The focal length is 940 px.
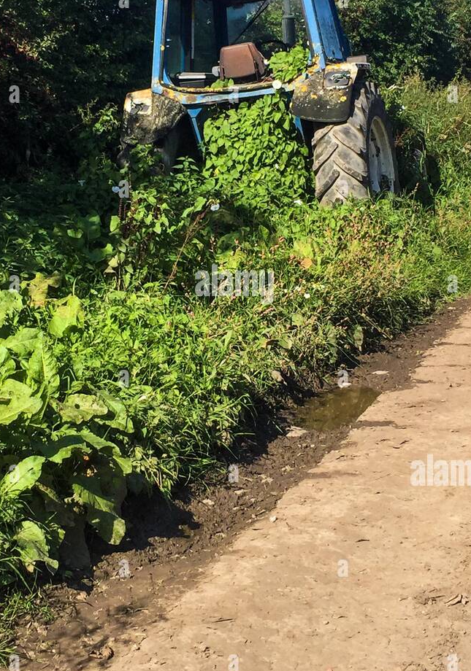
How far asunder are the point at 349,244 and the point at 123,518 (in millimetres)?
3440

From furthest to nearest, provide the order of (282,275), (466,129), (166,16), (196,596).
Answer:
1. (466,129)
2. (166,16)
3. (282,275)
4. (196,596)

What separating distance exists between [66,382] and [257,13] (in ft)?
17.5

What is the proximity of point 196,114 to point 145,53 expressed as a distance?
10.4ft

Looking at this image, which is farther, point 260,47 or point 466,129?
point 466,129

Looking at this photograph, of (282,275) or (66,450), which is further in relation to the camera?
(282,275)

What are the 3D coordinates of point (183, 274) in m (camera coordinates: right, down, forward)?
(-0.35, -0.41, 6.32)

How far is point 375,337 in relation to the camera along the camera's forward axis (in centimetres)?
679

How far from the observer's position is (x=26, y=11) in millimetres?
9945

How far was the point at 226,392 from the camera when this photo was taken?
17.0 feet

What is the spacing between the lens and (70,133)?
9782 millimetres

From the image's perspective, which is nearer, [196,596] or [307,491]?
[196,596]

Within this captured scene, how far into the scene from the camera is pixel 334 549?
3.91 meters

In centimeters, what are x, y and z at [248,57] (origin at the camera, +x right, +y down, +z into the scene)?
(11, -243, 815)

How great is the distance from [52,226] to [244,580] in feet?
12.0

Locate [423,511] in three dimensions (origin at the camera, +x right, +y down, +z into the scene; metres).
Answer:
(0.84, 0.79, 4.20)

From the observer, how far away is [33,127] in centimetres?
940

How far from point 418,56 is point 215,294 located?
945 centimetres

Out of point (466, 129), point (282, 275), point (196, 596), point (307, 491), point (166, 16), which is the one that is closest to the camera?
point (196, 596)

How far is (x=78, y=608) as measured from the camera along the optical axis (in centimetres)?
363

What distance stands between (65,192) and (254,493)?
3882 millimetres

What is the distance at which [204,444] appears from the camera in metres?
4.78

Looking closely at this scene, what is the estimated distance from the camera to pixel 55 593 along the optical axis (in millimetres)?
3694
